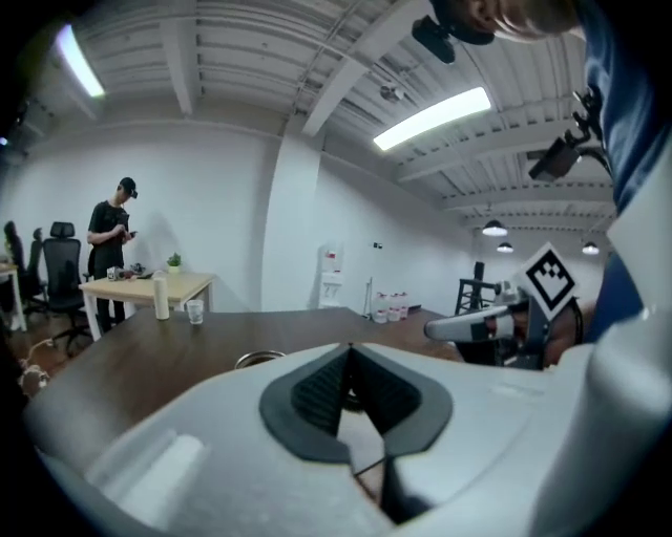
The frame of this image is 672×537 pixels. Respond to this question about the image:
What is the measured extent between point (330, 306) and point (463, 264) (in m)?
4.78

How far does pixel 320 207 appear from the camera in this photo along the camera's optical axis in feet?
6.66

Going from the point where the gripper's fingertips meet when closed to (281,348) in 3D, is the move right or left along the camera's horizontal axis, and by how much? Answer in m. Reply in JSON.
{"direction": "left", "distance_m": 0.212}

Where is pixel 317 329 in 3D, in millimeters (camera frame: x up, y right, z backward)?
(-285, -105, -668)

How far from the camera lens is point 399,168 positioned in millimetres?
2433

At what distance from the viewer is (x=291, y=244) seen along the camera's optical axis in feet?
5.74

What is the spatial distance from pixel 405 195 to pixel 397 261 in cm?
128.9

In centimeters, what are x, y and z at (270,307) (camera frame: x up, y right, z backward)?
(-48.8, -82.1, -170.6)

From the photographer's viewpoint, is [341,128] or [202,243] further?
[341,128]

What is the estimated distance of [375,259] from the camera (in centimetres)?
257.2

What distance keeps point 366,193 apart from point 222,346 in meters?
2.52

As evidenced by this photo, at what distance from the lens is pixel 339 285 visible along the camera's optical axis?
1.96 m

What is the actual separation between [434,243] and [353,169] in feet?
8.18

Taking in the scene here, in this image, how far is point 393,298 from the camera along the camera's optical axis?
8.602 feet

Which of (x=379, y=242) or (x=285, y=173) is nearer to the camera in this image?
(x=285, y=173)

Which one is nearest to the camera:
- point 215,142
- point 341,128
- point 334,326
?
point 334,326

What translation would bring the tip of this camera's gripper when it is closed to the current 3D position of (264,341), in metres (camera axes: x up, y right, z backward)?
(-0.224, -0.290, -0.401)

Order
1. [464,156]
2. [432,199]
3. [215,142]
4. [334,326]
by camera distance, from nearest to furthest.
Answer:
[334,326], [215,142], [464,156], [432,199]

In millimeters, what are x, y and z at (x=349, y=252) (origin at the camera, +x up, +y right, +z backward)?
(203, 117, -2318)

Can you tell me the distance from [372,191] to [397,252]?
46.06 inches

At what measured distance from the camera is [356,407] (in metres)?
0.28

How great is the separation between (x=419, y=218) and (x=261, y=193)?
289.9cm

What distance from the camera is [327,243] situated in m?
1.98

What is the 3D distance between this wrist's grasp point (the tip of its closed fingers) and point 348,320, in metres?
0.74

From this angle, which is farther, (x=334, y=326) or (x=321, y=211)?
(x=321, y=211)

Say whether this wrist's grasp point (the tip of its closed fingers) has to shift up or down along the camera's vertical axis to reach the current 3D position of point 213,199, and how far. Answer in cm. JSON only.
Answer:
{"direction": "up", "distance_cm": 78.7}

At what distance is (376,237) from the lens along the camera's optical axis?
2.53 m
